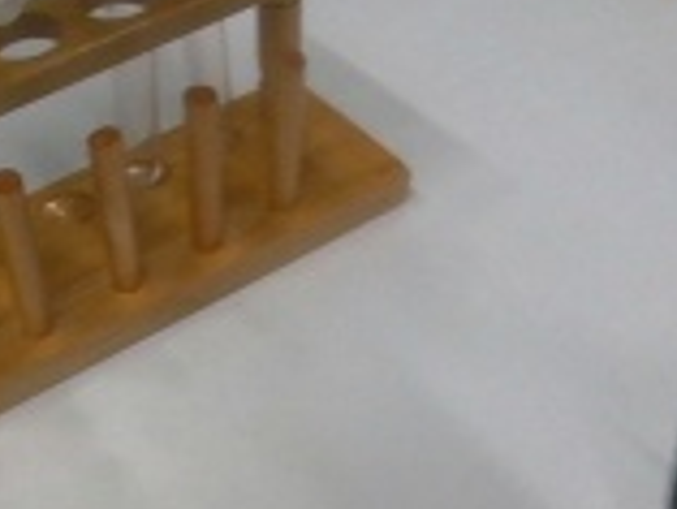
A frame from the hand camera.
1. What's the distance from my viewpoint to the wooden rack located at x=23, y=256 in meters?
0.24 m.
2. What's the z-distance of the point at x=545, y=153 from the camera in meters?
0.36 m.
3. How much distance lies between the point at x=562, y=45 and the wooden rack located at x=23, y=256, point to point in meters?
0.25 m.
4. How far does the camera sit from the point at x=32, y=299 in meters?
0.25 m.
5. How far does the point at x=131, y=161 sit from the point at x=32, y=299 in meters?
0.07 m.
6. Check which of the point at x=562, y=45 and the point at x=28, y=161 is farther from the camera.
The point at x=562, y=45.
